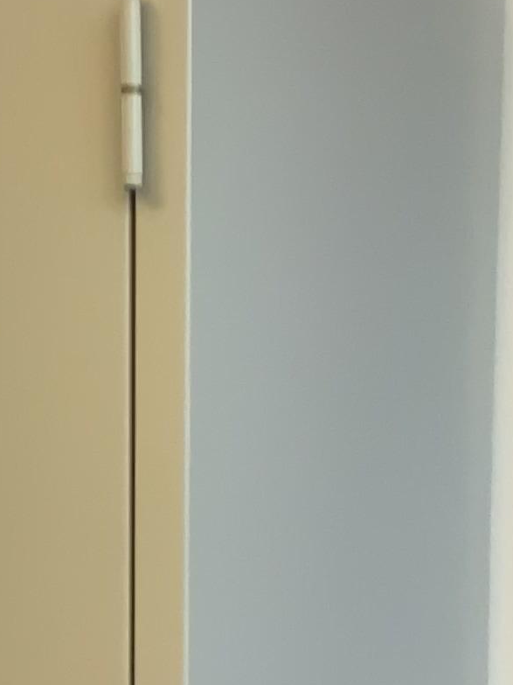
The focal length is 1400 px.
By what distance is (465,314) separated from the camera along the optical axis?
3.42 feet

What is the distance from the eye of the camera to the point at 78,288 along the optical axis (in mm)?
680

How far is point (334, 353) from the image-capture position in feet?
2.68

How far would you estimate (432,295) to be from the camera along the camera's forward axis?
977mm

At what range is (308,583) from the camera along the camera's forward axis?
0.80m

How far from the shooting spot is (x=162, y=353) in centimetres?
66

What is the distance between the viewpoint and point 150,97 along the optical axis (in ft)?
2.13

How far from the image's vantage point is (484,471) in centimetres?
109
